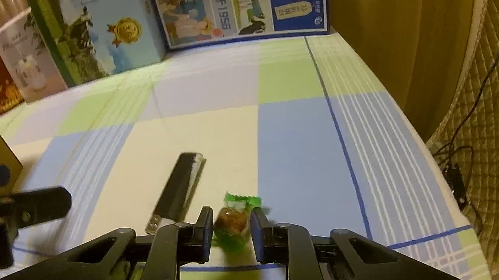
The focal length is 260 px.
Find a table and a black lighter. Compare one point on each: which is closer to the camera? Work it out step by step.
Table: pixel (302, 132), depth ~ 23.7 cm
Black lighter: pixel (177, 192), depth ~ 20.5 cm
Depths: 20.5 < 23.7
Closer to the camera: black lighter
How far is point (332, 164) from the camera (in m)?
0.20
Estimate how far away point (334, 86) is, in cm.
28.0
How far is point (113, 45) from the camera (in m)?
0.39
